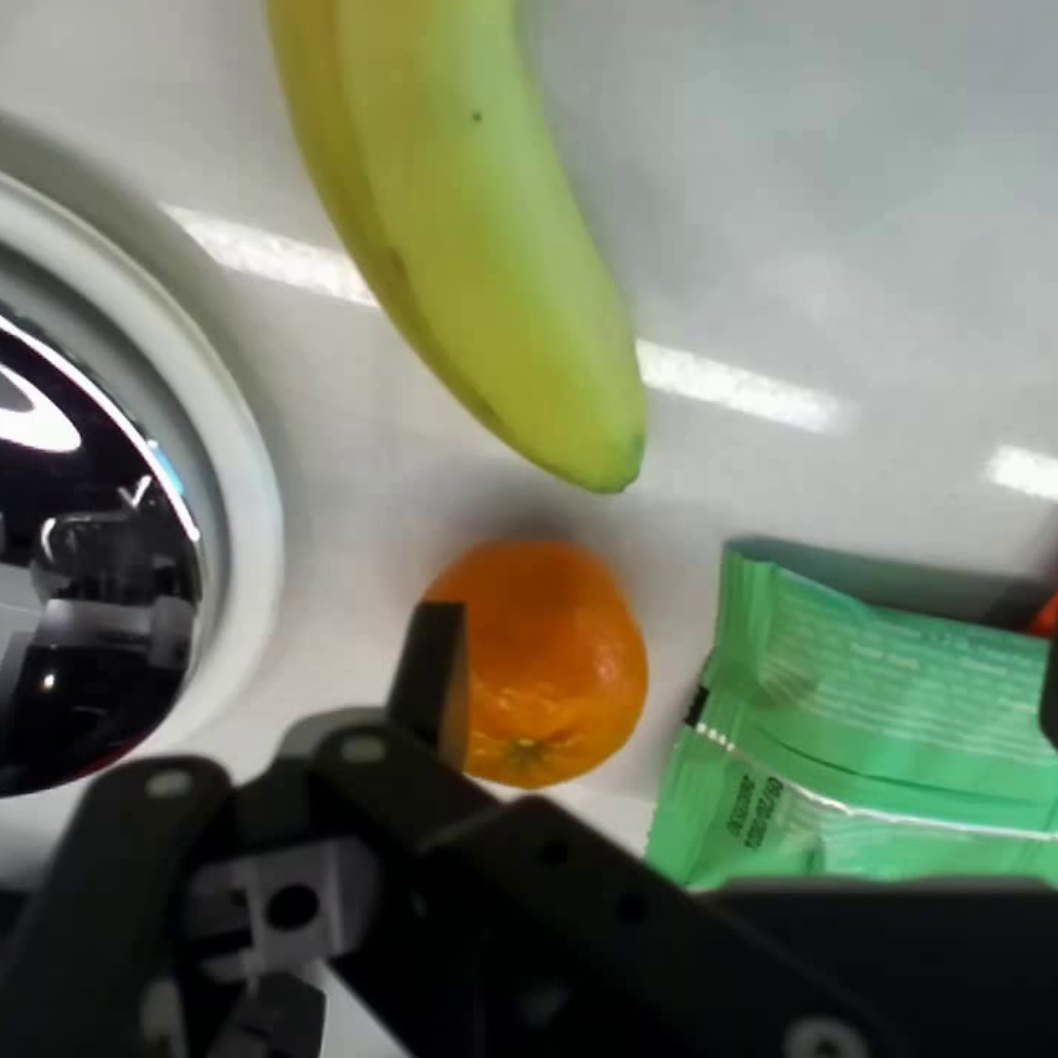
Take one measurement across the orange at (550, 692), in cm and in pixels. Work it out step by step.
Real size ~ 4.9 cm
Opposite edges: (514, 539), (571, 779)
Size in pixels = sqrt((571 - 514)**2 + (779 - 539)**2) = 247 px
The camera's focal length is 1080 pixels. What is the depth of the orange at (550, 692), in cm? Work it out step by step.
Depth = focal length * real size / size in pixels = 1080 * 4.9 / 247 = 21.4 cm
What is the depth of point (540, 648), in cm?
20.2
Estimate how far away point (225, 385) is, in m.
0.194
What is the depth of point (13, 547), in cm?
19.8
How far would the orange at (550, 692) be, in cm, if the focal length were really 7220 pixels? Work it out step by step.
Depth = focal length * real size / size in pixels = 7220 * 4.9 / 247 = 143.2 cm
